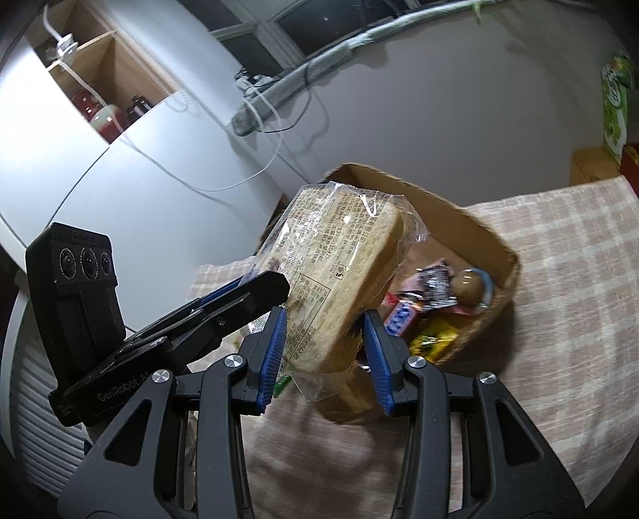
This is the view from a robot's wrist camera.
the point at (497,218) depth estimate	202 mm
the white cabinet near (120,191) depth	408 mm
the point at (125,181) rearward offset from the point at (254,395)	352 mm
